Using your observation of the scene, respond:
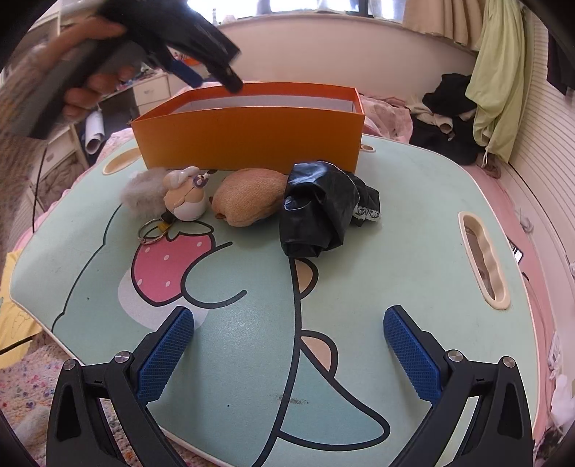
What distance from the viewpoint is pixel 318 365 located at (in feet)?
0.312

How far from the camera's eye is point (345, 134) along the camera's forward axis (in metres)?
0.160

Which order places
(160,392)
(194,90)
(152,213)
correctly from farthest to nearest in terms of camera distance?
1. (194,90)
2. (152,213)
3. (160,392)

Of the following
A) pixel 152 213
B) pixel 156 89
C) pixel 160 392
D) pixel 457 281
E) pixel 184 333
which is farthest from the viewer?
pixel 156 89

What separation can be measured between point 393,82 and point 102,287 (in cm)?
152.6

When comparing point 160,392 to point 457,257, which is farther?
point 457,257

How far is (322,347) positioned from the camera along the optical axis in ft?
0.335

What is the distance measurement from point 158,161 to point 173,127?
56mm

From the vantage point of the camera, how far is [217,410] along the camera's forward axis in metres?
0.078

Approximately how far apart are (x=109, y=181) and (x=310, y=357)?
309 mm

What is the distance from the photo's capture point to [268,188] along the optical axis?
0.150 m

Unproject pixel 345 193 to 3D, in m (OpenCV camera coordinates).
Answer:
(0.033, -0.023, 0.124)

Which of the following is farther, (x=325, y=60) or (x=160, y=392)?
(x=325, y=60)

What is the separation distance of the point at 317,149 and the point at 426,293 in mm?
137

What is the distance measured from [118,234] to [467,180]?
394 millimetres

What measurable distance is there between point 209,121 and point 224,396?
0.202 metres

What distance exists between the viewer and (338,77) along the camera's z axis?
3.660 feet

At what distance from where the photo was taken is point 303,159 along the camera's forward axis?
0.608ft

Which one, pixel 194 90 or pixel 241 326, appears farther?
pixel 194 90

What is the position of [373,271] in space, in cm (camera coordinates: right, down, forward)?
(5.5, 2.4, 13.3)

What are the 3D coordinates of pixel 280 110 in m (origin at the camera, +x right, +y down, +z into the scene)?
(-0.005, -0.097, 0.157)

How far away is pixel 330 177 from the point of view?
4.66 inches

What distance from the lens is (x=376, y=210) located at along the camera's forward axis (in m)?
0.155
